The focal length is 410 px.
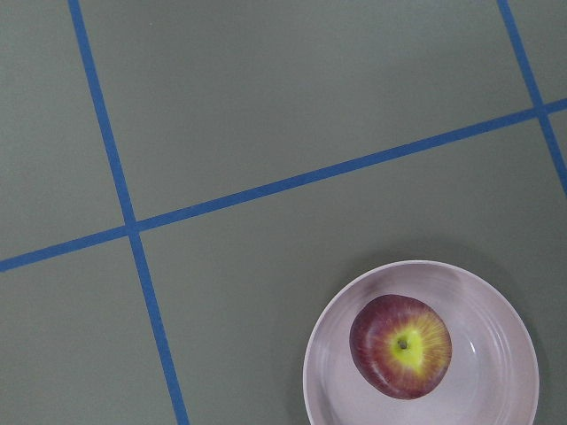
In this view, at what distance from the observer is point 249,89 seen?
394 millimetres

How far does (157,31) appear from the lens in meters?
0.399

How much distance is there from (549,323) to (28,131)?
519 millimetres

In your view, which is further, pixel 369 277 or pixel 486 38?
pixel 486 38

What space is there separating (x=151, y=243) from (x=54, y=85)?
0.180 m

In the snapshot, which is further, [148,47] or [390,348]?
[148,47]

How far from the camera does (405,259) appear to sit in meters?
0.381

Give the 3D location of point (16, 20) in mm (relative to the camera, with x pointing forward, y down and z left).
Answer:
(400, -190, 262)

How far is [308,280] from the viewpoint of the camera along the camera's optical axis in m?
0.379

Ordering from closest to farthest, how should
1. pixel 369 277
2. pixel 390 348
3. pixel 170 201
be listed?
pixel 390 348
pixel 369 277
pixel 170 201

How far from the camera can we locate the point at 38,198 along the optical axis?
0.385 metres

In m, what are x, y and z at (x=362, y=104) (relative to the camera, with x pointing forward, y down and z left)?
(0.393, -0.105, -0.076)

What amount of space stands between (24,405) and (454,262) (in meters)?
0.412

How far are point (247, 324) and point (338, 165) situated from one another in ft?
0.560

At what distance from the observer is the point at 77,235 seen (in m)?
0.382

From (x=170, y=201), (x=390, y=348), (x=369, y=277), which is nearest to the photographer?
(x=390, y=348)

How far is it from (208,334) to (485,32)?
392mm

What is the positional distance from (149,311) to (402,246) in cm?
24.1

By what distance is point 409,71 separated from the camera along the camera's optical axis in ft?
1.301

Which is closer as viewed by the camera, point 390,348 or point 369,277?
point 390,348

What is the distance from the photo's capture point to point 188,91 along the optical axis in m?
0.394

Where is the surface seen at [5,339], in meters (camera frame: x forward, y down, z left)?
(0.373, 0.115, 0.254)

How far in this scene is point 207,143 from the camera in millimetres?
390
